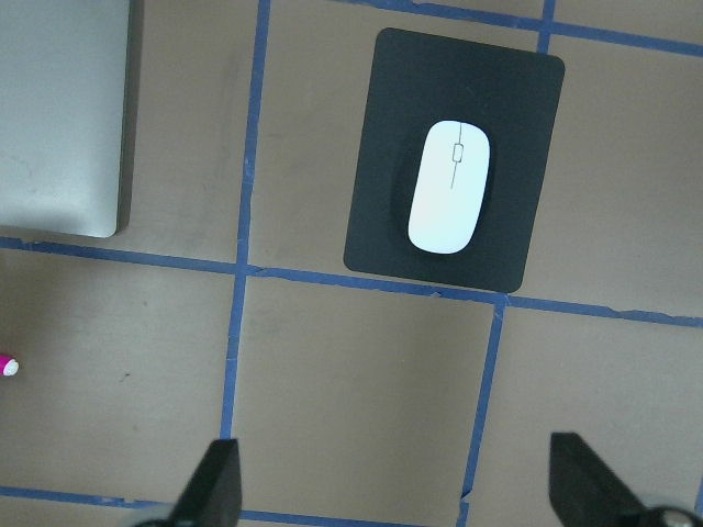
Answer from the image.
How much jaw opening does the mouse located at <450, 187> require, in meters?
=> 0.058 meters.
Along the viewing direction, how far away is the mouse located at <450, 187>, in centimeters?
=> 43.1 centimeters.
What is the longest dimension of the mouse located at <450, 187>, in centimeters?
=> 11.3 centimeters.
